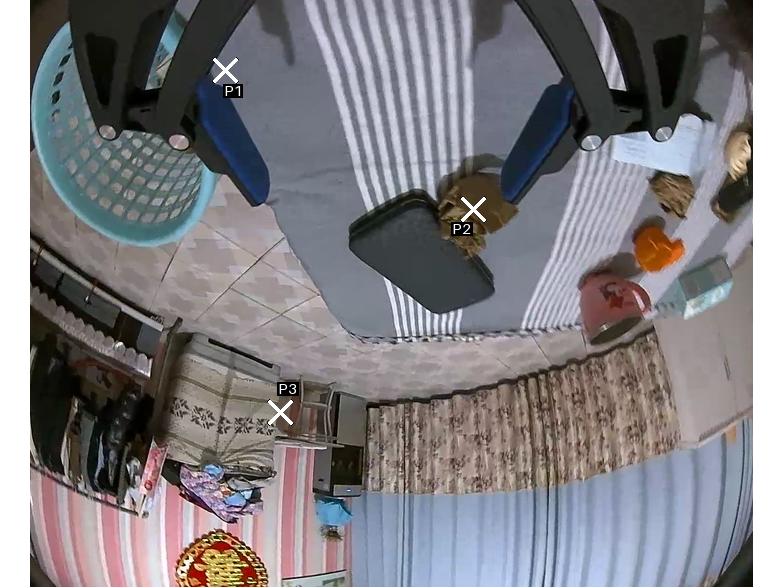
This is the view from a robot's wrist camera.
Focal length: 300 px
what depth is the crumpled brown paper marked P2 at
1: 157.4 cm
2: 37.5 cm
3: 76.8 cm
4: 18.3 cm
4: 18.3 cm
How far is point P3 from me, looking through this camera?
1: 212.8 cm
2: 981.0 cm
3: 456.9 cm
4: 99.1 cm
1: 212.8 cm
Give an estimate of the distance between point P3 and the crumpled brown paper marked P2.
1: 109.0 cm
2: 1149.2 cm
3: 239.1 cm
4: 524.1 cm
3: 239.1 cm
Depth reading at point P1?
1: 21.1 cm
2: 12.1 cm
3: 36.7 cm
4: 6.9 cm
2: 12.1 cm
